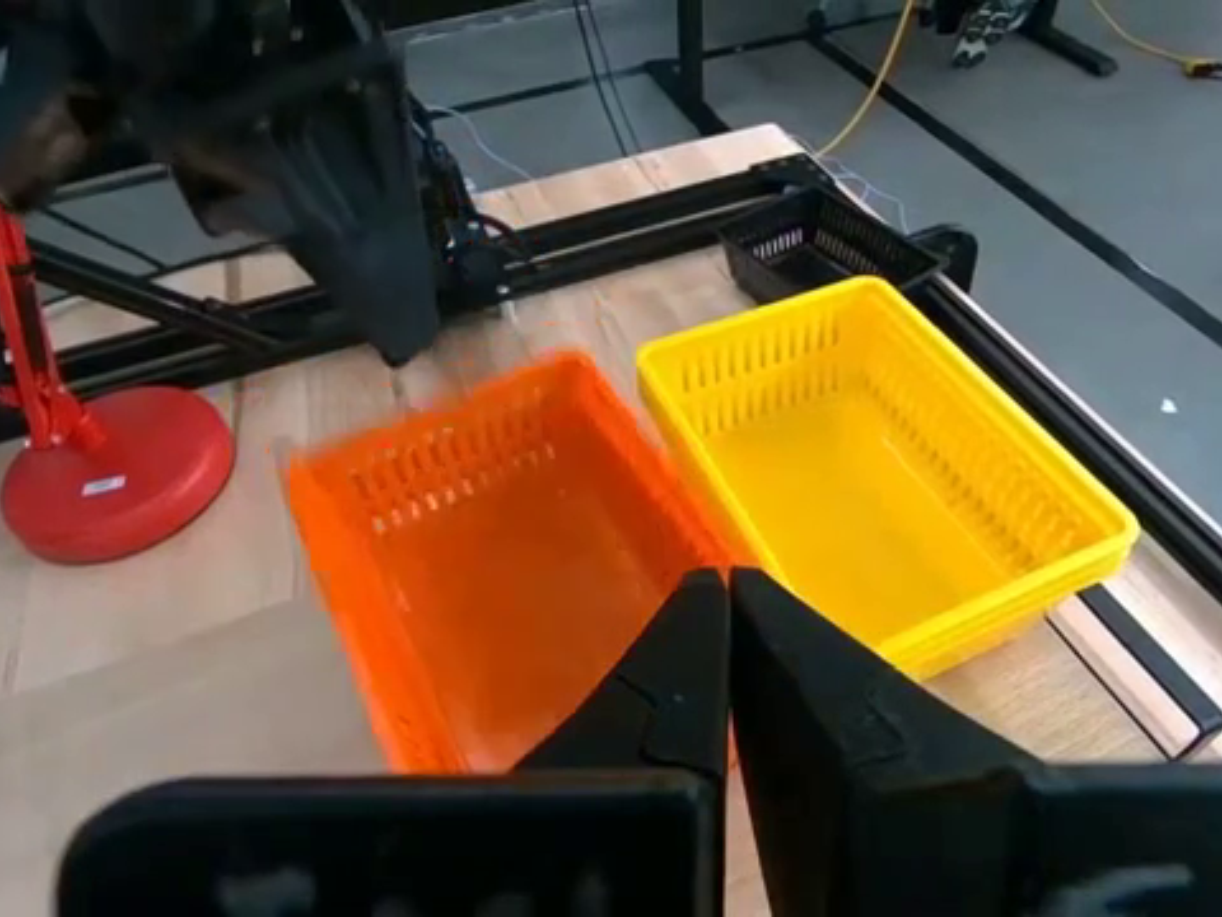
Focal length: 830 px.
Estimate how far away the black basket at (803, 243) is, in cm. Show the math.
Physical size ≈ 14.6 cm
Opposite edges: (727, 250), (905, 236)
Size in pixels = sqrt((905 - 727)^2 + (250 - 236)^2) = 179 px
Depth = focal length * physical size / size in pixels = 830 * 14.6 / 179 = 67.7 cm
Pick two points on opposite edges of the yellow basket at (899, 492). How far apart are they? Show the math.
Physical size ≈ 15.8 cm
Opposite edges: (717, 324), (1027, 622)
Size in pixels = sqrt((1027 - 717)^2 + (622 - 324)^2) = 430 px
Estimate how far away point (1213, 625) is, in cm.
47.5
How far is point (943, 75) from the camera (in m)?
3.015
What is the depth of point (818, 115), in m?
2.882
